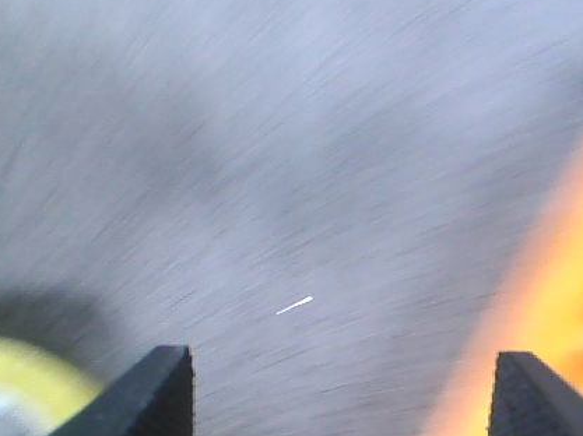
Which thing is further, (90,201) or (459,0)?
(459,0)

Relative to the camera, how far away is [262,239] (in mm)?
319

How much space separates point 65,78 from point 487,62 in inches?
8.19

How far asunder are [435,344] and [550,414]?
0.215 metres

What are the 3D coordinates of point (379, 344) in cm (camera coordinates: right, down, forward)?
(3.9, 5.6, 30.0)

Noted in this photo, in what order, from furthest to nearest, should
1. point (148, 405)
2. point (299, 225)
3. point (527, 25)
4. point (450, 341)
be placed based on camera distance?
point (527, 25) > point (299, 225) > point (450, 341) > point (148, 405)

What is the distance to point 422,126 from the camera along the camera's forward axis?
334 mm

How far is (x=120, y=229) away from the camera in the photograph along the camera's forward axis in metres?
0.324

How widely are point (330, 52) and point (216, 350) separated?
0.158m

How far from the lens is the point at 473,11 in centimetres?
35.4

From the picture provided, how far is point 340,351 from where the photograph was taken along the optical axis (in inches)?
11.82

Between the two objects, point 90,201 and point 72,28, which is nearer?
point 90,201

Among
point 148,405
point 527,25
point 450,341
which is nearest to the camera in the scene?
point 148,405

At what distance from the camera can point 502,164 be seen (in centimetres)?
32.6

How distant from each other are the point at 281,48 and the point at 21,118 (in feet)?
0.422

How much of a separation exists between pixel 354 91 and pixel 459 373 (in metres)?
0.145

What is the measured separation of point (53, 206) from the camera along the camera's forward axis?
0.328 metres

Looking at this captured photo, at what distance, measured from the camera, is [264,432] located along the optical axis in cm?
29.1

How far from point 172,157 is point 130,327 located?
8.3 centimetres

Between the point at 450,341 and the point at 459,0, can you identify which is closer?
the point at 450,341

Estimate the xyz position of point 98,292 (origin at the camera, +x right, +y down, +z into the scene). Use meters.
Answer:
(-0.085, 0.033, 0.314)

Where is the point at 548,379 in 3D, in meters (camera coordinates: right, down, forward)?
(0.038, 0.024, 0.100)

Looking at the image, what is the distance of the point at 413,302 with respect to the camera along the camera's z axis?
1.003 feet
